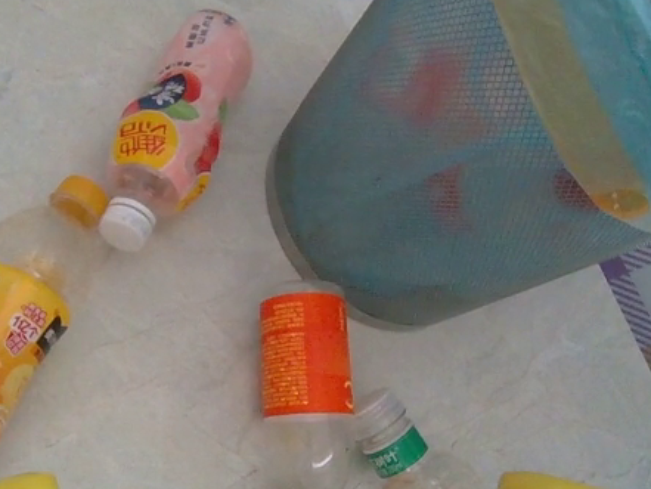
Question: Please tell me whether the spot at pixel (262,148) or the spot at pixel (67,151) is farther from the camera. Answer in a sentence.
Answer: The spot at pixel (262,148), it's more distant.

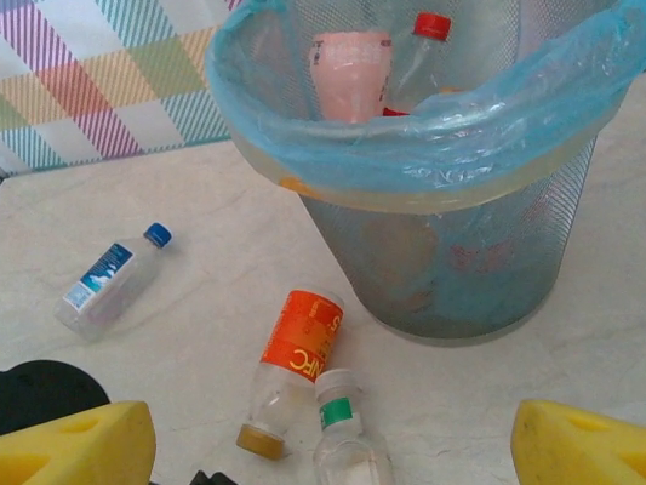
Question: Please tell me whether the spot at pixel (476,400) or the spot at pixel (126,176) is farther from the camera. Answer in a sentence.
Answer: The spot at pixel (126,176), it's more distant.

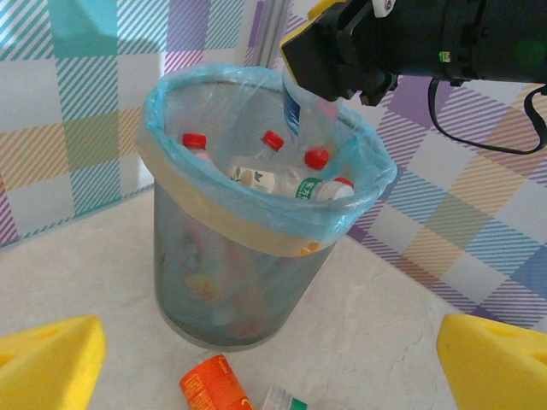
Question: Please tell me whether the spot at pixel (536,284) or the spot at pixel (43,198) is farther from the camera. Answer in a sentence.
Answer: The spot at pixel (536,284), it's more distant.

